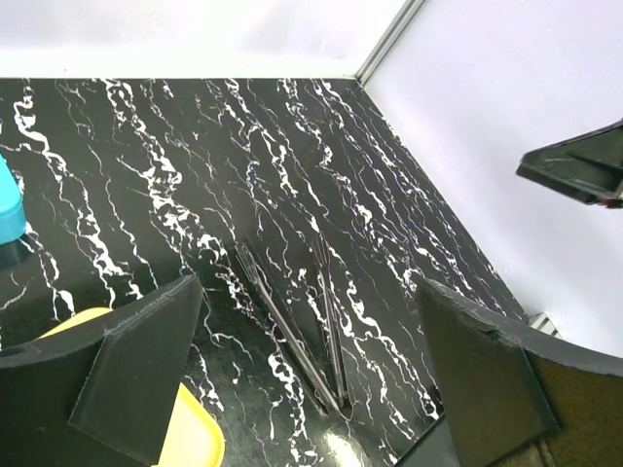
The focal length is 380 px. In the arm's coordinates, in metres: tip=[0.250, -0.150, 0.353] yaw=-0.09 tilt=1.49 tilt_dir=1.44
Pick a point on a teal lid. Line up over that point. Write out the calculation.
Teal lid: pixel (12, 208)
Going straight down, the gripper lands at: (162, 420)
Gap right in the image ≈ -0.197 m
Gap up in the image ≈ 0.170 m
Image right, in the arm's axes = (cos(yaw), sin(yaw)) = (cos(-0.09), sin(-0.09)) = (0.996, -0.090)
Image up, in the arm's axes = (-sin(yaw), cos(yaw)) = (0.090, 0.996)
Move = gap right × image right + gap up × image up = -0.197 × (0.996, -0.090) + 0.170 × (0.090, 0.996) = (-0.181, 0.187) m
New position = tip + move = (0.250, -0.150) + (-0.181, 0.187) = (0.069, 0.037) m
Length of the move = √((-0.181)² + 0.187²) = 0.260 m
Already lined up (within 0.02 m)? 0.260 ≥ 0.02, so no
